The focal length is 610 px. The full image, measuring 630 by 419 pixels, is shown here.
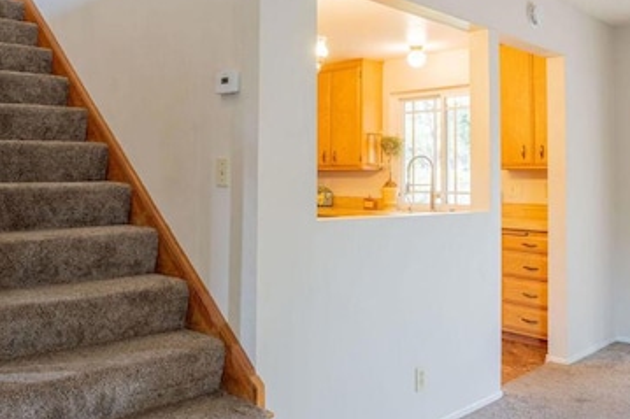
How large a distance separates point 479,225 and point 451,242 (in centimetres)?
30

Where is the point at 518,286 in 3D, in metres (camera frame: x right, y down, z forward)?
(1.55, 0.58, 4.91)

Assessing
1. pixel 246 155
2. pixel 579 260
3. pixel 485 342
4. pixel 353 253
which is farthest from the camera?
pixel 579 260

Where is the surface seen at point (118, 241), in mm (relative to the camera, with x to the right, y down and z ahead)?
(-859, 135, 2604)

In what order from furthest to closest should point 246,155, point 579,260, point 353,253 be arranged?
1. point 579,260
2. point 353,253
3. point 246,155

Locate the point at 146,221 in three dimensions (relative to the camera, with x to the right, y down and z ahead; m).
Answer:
(-0.80, 0.06, 2.82)

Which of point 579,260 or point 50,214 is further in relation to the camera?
point 579,260

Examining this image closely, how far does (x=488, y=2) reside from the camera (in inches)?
138

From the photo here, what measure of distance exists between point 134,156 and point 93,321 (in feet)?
3.18

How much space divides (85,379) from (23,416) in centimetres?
21

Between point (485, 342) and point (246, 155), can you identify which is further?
point (485, 342)

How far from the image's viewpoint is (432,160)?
5833 millimetres

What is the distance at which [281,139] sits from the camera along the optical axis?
2316mm

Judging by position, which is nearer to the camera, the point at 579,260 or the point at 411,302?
the point at 411,302

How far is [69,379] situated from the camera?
1.92 m

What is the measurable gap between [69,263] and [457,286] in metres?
1.96

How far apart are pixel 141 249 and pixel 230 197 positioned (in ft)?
1.92

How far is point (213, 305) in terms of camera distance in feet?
8.03

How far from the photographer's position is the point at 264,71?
223cm

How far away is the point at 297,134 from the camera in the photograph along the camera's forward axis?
2.38 meters

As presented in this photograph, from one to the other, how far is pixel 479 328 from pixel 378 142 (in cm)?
282

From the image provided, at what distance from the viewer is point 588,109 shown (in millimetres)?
4653

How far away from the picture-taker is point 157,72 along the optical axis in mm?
2725
